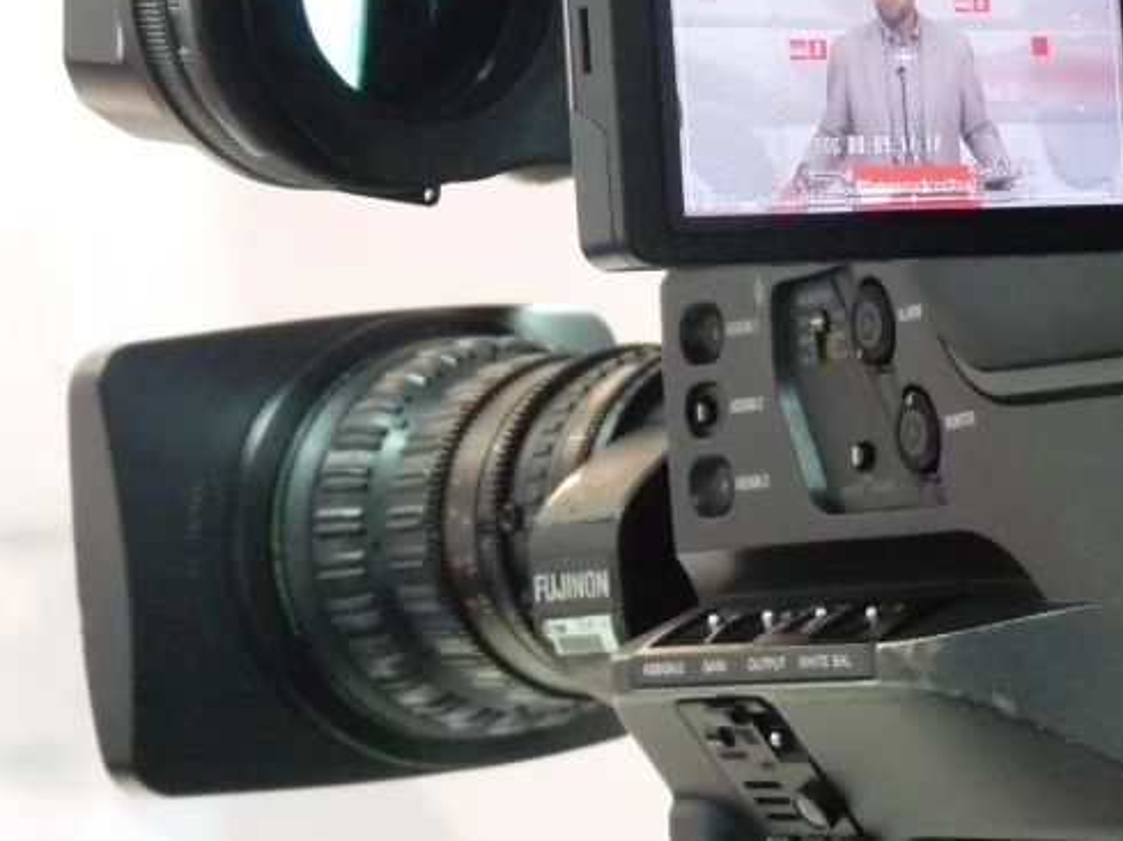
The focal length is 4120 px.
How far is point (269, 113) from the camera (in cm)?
71.7
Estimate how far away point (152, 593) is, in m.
0.833
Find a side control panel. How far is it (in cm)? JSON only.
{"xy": [772, 644], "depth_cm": 67.2}
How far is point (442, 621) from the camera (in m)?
0.814
